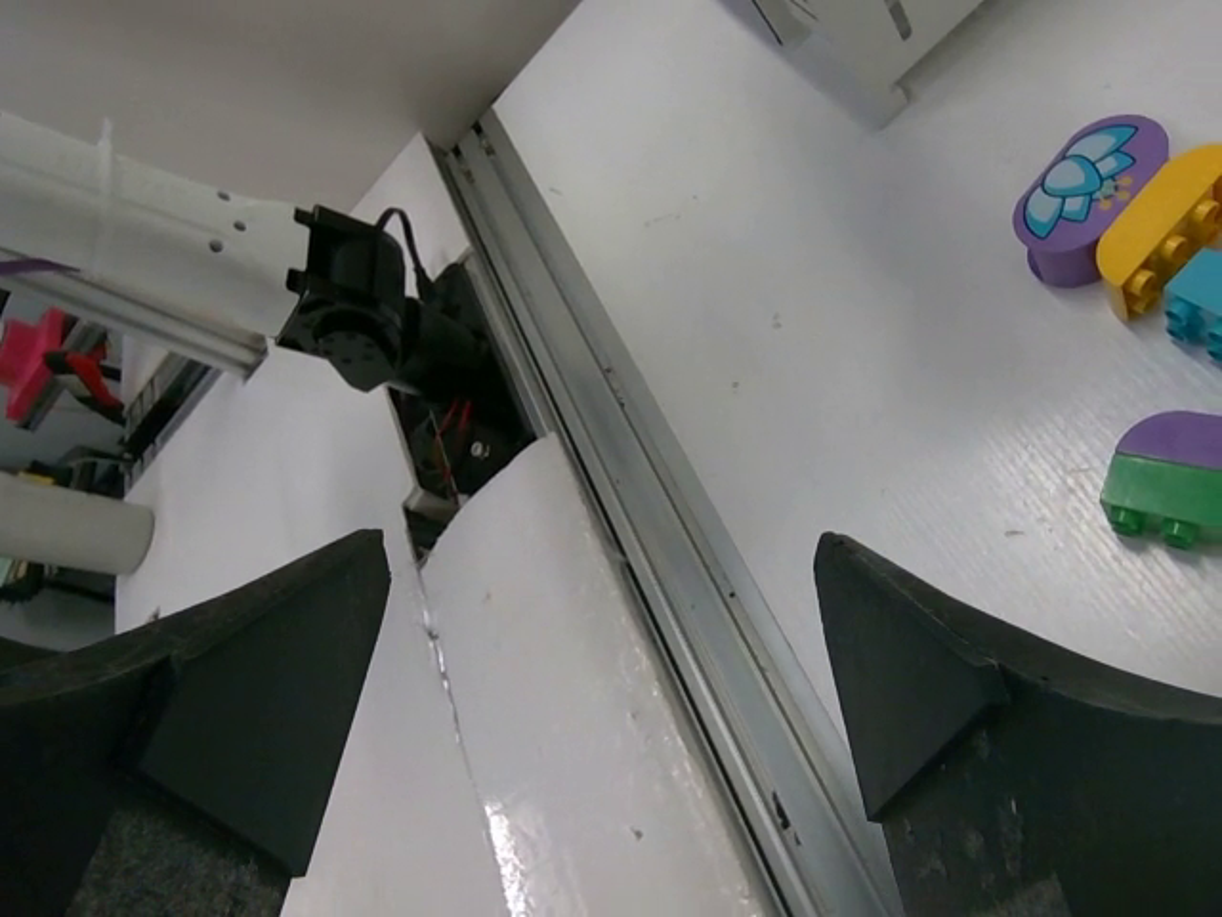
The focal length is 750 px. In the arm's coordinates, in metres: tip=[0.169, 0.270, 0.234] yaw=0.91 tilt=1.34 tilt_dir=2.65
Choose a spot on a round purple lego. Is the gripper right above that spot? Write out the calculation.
Round purple lego: pixel (1110, 161)
Where the gripper would land: (928, 670)
Gap right in the image ≈ 0.110 m
Gap up in the image ≈ 0.181 m
Image right, in the arm's axes = (cos(yaw), sin(yaw)) = (cos(0.91), sin(0.91)) = (0.614, 0.790)
Image up, in the arm's axes = (-sin(yaw), cos(yaw)) = (-0.790, 0.614)
Move = gap right × image right + gap up × image up = 0.110 × (0.614, 0.790) + 0.181 × (-0.790, 0.614) = (-0.075, 0.198) m
Goal = tip + move = (0.169, 0.270) + (-0.075, 0.198) = (0.094, 0.468) m
Length of the move = √((-0.075)² + 0.198²) = 0.212 m
Lined up (within 0.02 m)? 0.212 ≥ 0.02, so no
